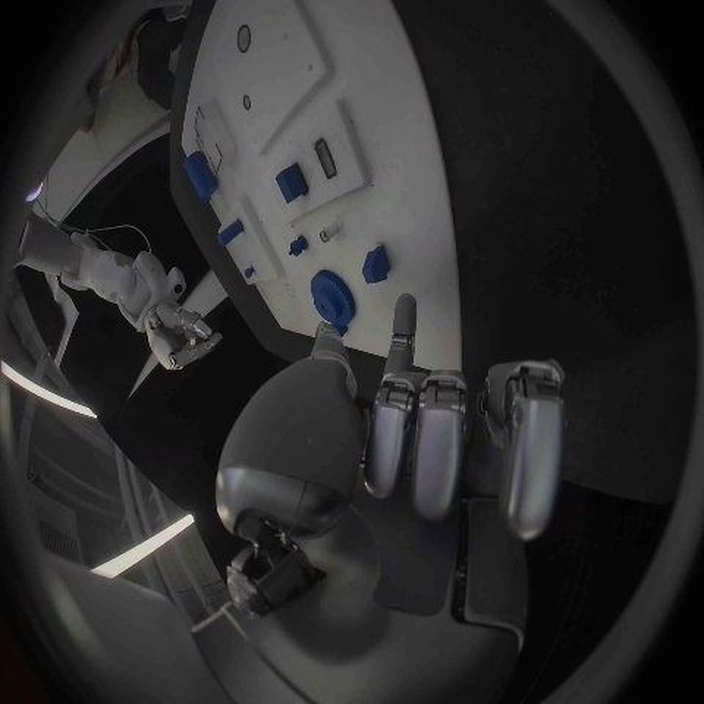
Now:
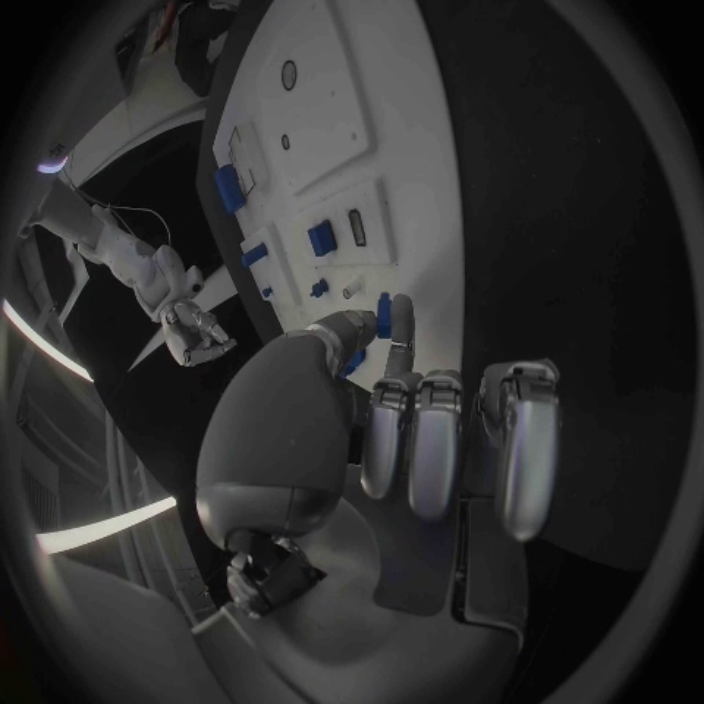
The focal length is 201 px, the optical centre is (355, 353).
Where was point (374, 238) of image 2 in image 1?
[344, 162]
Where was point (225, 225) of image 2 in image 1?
[202, 220]
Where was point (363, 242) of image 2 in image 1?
[333, 172]
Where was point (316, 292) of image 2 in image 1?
[294, 250]
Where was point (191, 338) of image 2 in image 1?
[176, 340]
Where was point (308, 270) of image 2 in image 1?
[285, 230]
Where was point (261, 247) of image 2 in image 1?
[237, 223]
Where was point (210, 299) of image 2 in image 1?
[201, 308]
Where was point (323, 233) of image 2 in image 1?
[292, 177]
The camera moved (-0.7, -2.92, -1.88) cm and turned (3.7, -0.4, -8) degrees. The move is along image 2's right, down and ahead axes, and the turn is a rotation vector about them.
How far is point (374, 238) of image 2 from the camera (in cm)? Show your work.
Match in image 1: (344, 162)
Lens distortion: too large to triangulate
Estimated depth ~ 13.9 cm
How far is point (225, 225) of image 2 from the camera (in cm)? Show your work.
Match in image 1: (202, 220)
Lens distortion: too large to triangulate
Estimated depth ~ 41.9 cm
